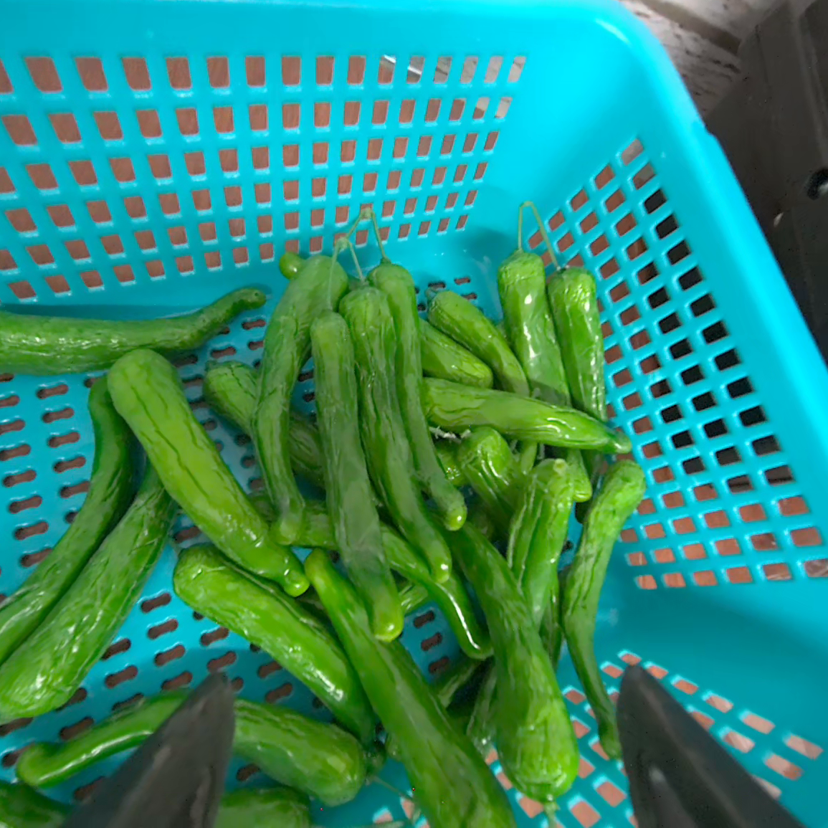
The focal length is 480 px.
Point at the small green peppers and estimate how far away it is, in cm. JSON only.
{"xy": [348, 452], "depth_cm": 16.3}
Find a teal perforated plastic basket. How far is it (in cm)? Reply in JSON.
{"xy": [125, 21], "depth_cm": 11.6}
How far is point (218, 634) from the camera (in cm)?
17.5
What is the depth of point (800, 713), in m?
0.15
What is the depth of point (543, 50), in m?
0.17
